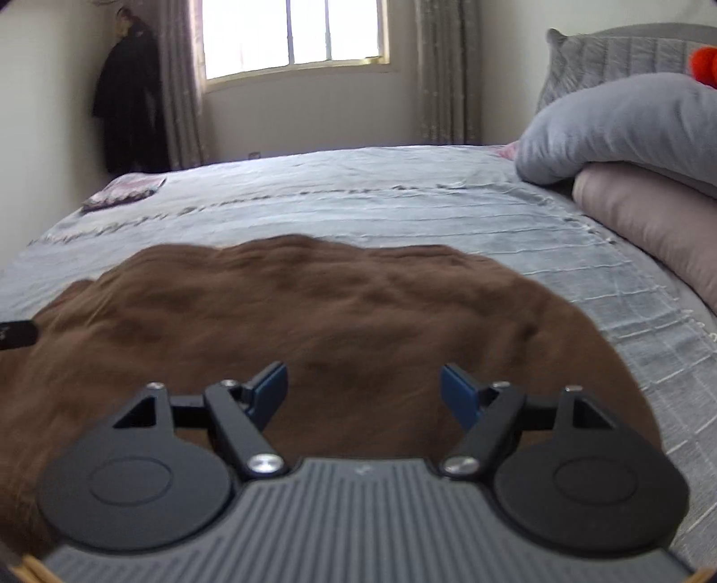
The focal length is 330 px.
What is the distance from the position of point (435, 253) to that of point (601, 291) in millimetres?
222

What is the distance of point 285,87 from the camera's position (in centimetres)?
190.1

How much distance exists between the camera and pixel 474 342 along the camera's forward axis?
217 mm

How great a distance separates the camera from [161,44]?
143.8 centimetres

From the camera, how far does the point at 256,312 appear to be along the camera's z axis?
0.245 m

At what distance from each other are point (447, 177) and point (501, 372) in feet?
2.278

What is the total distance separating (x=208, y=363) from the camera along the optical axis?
204 millimetres

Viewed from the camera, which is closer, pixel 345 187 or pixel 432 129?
pixel 345 187

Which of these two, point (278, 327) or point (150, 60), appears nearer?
point (278, 327)

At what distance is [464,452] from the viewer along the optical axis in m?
0.061

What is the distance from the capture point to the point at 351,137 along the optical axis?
2.107 meters

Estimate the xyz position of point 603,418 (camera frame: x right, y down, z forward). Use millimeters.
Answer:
(64, 33, 66)

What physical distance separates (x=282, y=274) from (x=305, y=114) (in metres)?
2.107

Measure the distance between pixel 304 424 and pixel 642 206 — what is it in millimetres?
586

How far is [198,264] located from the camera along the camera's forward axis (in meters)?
0.302

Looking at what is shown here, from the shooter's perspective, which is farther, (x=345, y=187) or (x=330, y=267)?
(x=345, y=187)

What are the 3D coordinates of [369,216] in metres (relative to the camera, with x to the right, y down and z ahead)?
(0.011, -0.128, 0.561)
